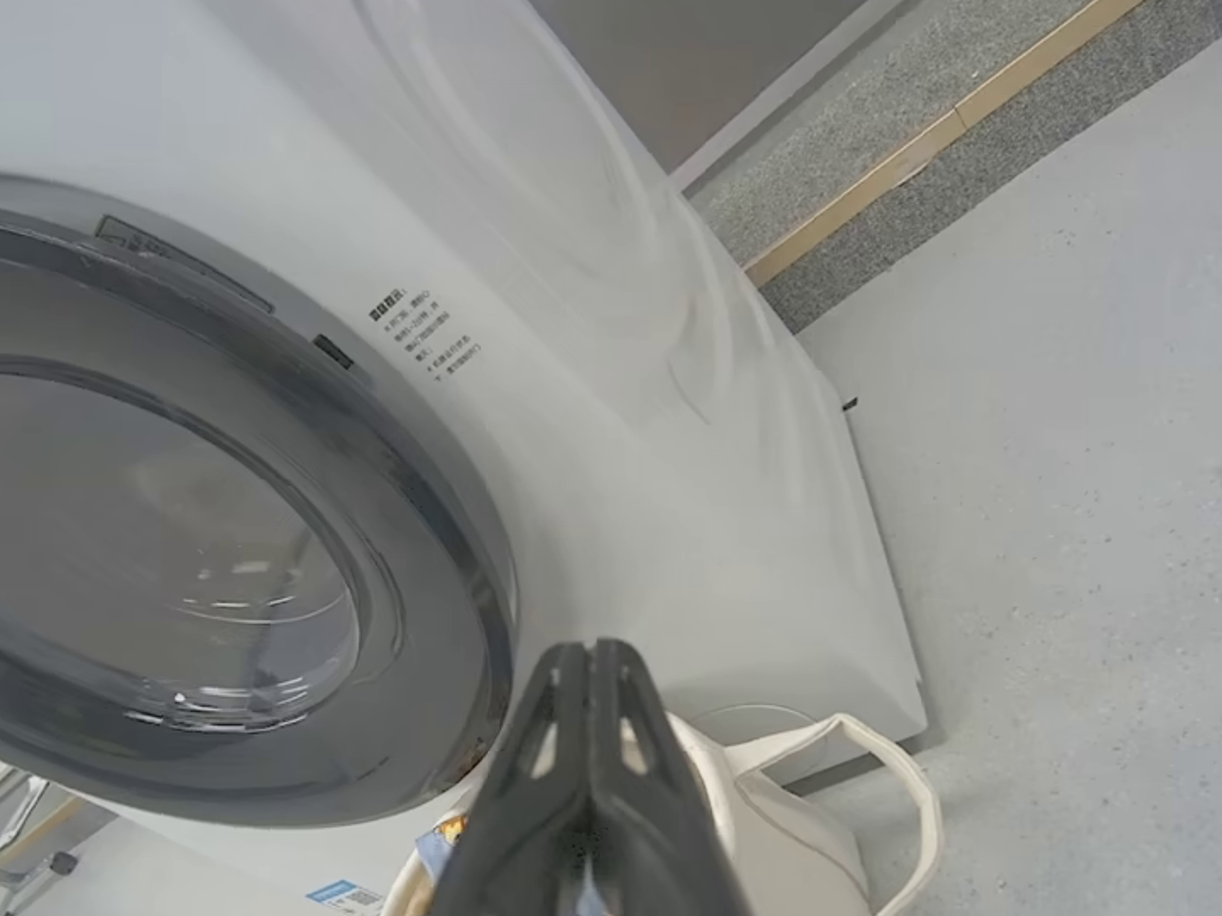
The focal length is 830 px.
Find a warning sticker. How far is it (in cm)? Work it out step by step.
Position in the image: (412, 315)
Opposite edges: (389, 293), (462, 366)
Size in the image = √((462 − 389)² + (366 − 293)²) = 103 px
Actual size ≈ 4.6 cm
Depth = focal length × actual size / size in the image = 830 × 4.6 / 103 = 37.1 cm
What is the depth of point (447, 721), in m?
0.517
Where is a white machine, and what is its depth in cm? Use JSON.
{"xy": [214, 383], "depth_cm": 37.3}
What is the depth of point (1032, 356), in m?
0.762
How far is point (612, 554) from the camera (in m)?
0.476
